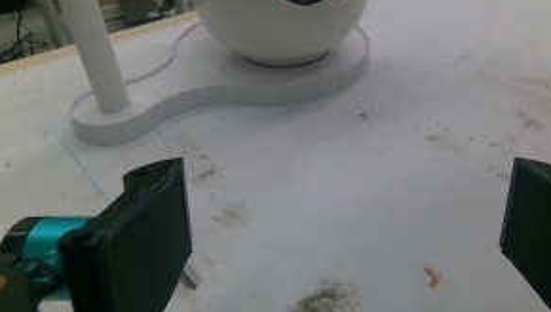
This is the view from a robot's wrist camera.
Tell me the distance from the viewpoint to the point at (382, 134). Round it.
0.28 m
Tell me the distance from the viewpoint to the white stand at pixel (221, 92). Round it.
0.31 m
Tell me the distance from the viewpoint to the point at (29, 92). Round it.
0.35 m
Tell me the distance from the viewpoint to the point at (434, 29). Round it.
0.42 m
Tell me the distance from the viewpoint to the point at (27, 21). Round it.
2.24 m
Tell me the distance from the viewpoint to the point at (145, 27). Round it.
0.45 m
